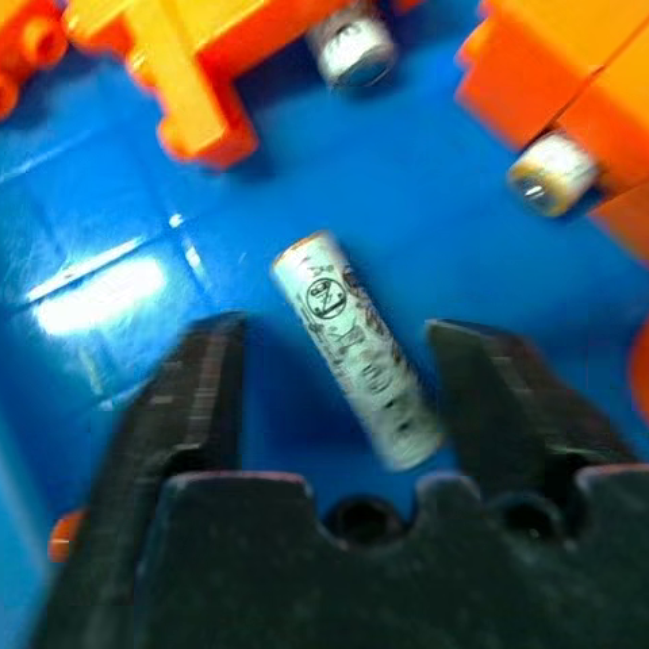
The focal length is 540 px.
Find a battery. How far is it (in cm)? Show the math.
Pixel: (365, 358)
Edges: (296, 242), (424, 460)
Span in pixels = √((424 − 296)² + (460 − 242)²) = 253 px
Physical span ≈ 4.9 cm
Depth = focal length × physical span / span in pixels = 540 × 4.9 / 253 = 10.5 cm
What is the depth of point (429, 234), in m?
0.110
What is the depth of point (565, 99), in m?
0.091
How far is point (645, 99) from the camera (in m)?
0.082
